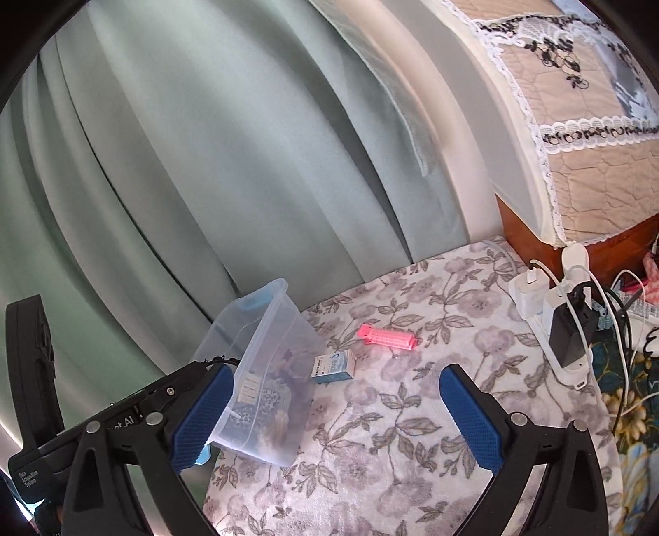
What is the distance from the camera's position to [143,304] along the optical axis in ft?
1.454

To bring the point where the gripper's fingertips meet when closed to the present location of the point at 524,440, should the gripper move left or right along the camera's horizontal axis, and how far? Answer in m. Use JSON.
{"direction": "right", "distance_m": 0.056}

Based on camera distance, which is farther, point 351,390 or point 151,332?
point 151,332

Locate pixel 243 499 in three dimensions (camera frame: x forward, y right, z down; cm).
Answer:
(30.1, -15.3, 35.3)

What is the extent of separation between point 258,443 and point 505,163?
1.687 feet

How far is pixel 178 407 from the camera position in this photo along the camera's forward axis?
0.069 meters

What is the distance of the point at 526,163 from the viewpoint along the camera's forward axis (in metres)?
0.208

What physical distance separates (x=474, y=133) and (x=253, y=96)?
36.7 centimetres

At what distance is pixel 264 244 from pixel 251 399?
308 millimetres

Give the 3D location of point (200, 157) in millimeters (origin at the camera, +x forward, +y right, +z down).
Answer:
(375, -246, -244)

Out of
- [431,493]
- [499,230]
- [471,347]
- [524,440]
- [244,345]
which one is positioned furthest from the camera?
[244,345]

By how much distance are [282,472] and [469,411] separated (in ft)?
1.207

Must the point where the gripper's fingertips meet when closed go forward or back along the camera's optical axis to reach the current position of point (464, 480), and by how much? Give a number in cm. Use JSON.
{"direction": "forward", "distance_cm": 5.9}

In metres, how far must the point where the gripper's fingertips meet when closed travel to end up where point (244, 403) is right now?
0.225

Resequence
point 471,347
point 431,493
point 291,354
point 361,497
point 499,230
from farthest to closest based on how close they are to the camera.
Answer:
point 499,230
point 291,354
point 471,347
point 361,497
point 431,493

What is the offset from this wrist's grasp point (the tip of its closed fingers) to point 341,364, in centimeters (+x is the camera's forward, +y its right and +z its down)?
(28.0, 1.1, 8.6)

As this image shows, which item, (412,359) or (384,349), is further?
(384,349)

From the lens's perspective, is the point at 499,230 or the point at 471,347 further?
the point at 499,230

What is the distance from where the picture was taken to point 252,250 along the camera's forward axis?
505 mm

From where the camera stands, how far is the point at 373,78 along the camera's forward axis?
0.288m

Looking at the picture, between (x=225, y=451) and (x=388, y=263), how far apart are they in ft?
1.734

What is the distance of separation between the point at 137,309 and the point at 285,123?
1.573 feet

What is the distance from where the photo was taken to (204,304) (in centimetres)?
56.1

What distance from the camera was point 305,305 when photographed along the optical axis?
635mm

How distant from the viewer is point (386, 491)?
8.95 inches

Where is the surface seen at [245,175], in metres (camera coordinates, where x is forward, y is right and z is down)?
(0.408, -0.161, -0.209)

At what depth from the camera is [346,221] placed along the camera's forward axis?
1.497ft
